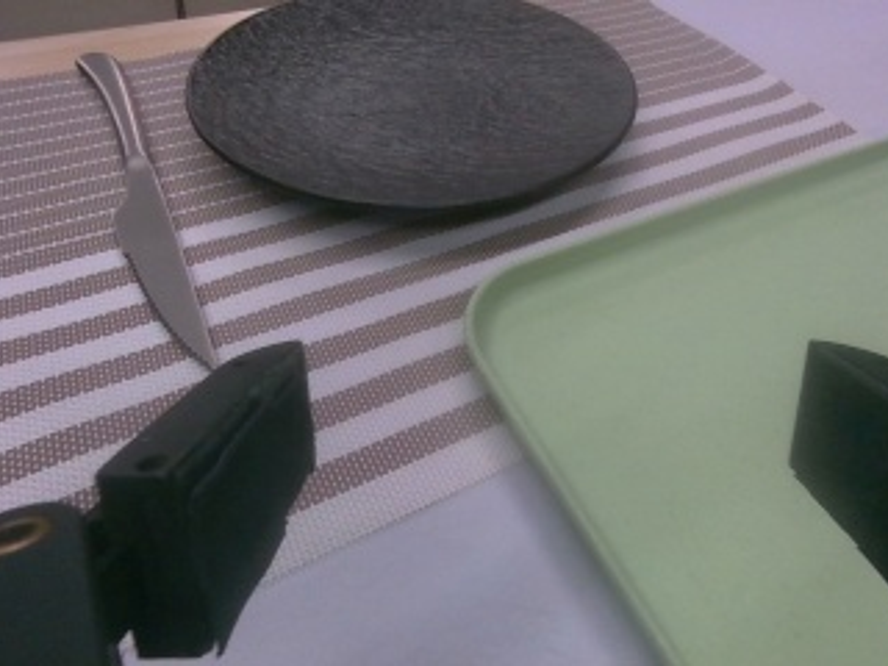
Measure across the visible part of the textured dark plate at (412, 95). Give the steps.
Physical size ≈ 19.9 cm
Edge pixels: (187, 106), (636, 106)
Size in pixels = 636 - 187 = 449 px
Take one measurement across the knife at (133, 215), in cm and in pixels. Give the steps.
Physical size ≈ 1.9 cm
Edge pixels: (114, 222), (163, 205)
Size in pixels = √((163 - 114)² + (222 - 205)²) = 52 px
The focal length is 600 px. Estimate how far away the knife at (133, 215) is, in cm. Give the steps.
Distance from the camera = focal length × physical size / size in pixels = 600 × 1.9 / 52 = 21.9 cm
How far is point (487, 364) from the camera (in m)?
0.192
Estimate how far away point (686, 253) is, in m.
0.243
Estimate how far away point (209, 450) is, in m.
0.066
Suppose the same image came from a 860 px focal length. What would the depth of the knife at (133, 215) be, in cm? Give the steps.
Distance from the camera = focal length × physical size / size in pixels = 860 × 1.9 / 52 = 31.4 cm
